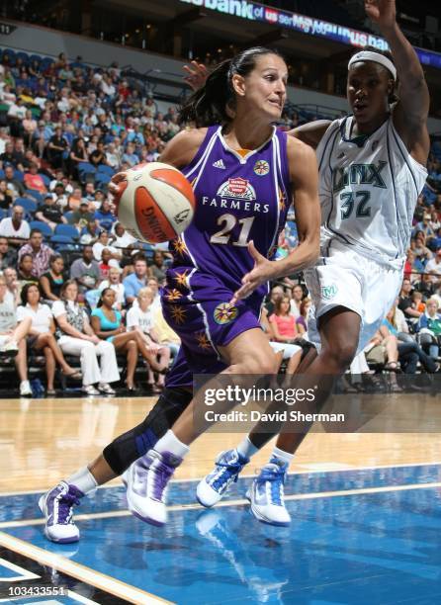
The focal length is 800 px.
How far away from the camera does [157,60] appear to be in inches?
858

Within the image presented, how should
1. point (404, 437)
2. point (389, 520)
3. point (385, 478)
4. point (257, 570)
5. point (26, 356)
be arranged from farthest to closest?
point (26, 356) → point (404, 437) → point (385, 478) → point (389, 520) → point (257, 570)

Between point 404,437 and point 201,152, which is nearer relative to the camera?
point 201,152

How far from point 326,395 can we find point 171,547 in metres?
1.06

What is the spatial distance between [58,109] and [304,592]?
14981 millimetres

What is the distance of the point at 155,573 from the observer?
2715 millimetres

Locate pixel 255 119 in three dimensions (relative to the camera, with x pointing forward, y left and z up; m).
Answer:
(3.24, -0.14, 0.74)

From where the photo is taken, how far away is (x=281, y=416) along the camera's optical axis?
12.4ft

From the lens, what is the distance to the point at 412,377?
11797 millimetres

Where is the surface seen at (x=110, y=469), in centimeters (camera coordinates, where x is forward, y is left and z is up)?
(316, 43, -65)

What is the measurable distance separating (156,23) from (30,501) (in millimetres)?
20260

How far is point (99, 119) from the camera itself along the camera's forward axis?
1680 centimetres

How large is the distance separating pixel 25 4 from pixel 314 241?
18.9 m

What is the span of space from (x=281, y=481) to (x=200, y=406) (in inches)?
29.1

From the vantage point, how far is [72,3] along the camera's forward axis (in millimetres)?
20641

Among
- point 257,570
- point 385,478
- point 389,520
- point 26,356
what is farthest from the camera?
point 26,356

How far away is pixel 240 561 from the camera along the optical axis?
9.53 feet

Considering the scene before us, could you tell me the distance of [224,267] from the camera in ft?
10.3

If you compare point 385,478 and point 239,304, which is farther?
point 385,478

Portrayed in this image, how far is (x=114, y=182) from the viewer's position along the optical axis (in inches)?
121

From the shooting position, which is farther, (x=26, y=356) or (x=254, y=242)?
(x=26, y=356)

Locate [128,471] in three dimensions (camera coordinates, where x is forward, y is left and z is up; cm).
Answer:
(322, 37, -68)

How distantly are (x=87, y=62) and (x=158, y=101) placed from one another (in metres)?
2.01
